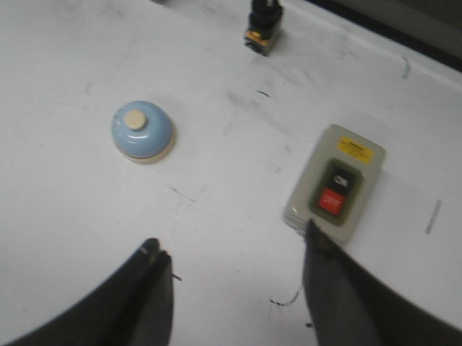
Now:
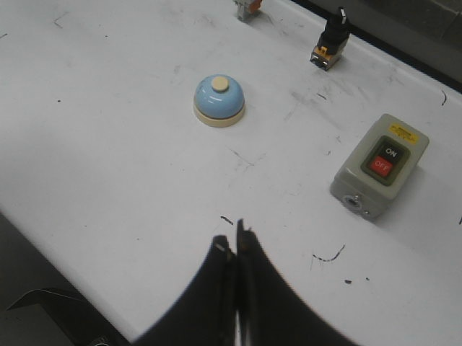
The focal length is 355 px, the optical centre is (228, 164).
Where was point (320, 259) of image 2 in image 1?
[278, 304]
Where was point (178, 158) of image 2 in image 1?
[108, 212]
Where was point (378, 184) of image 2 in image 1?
[329, 225]
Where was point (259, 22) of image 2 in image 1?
[176, 0]
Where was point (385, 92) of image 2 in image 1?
[338, 73]
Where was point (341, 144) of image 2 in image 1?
[291, 155]
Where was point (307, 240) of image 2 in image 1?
[262, 283]
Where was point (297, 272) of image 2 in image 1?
[255, 323]
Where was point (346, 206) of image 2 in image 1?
[301, 236]
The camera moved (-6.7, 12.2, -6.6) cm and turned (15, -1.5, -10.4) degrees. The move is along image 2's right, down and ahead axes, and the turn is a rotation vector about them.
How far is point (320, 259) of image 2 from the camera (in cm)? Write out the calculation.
Same point in image 1: (278, 304)
Lens distortion: small
With the camera's turn undone = (278, 304) rotated by (-15, 1.5, 10.4) degrees = (257, 437)
Shift in y = 437 - 259 = 178 px
Pixels from centre = 437 - 164 = 273 px
Depth = (focal length * move down - pixels from centre * move ahead) / shift = (355 * 12.2 - 273 * (-6.6)) / 178 = (4331 - (-1801.8)) / 178 = 6132.8 / 178 = 34.5 cm
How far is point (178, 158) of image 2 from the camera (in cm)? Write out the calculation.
Same point in image 1: (108, 212)
Lens distortion: small
With the camera's turn undone = (108, 212) rotated by (-15, 1.5, 10.4) degrees = (95, 287)
Shift in y = 287 - 158 = 129 px
Pixels from centre = 287 - 164 = 123 px
Depth = (focal length * move down - pixels from centre * move ahead) / shift = (355 * 12.2 - 123 * (-6.6)) / 129 = (4331 - (-811.8)) / 129 = 5142.8 / 129 = 39.9 cm
